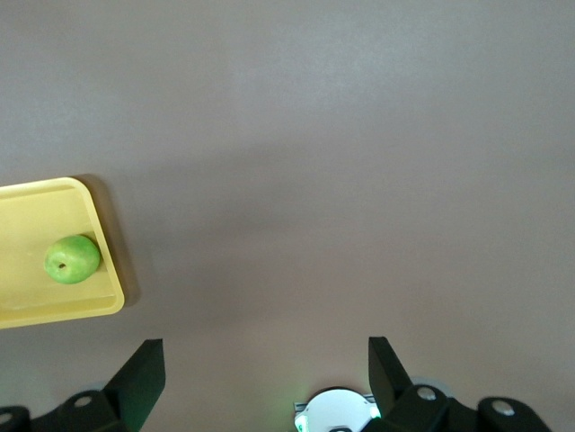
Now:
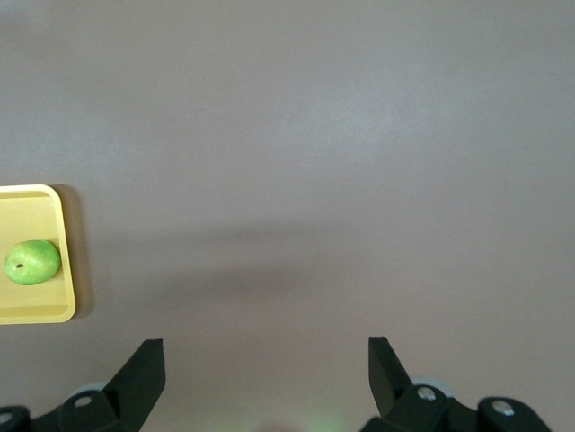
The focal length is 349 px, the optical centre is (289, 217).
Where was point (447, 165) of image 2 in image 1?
[502, 109]
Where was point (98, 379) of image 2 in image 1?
hidden
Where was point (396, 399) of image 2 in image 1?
on the gripper
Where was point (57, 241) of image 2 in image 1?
[92, 234]
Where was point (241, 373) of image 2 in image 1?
[297, 338]
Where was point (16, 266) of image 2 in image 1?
[58, 267]
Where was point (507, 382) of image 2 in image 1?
[555, 317]
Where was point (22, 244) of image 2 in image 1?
[60, 243]
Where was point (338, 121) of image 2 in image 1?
[383, 73]
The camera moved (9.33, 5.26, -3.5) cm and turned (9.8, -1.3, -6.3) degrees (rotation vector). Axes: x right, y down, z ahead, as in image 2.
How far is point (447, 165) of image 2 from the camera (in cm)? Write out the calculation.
Same point in image 1: (502, 109)
Lens distortion: small
Corrected for the turn = (502, 109) rotated by (-9.8, 1.3, 6.3) degrees = (513, 194)
Disparity in x = 513 - 447 = 66 px
Pixels from centre = 513 - 289 = 224 px
Depth = (focal length × move right - pixels from centre × move ahead) / disparity = (349 × 9.33 - 224 × (-3.5)) / 66 = (3256.17 - (-784)) / 66 = 4040.17 / 66 = 61.2 cm
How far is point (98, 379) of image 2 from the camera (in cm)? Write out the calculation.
Same point in image 1: hidden, so can't triangulate
Depth by eye ≈ 70.3 cm
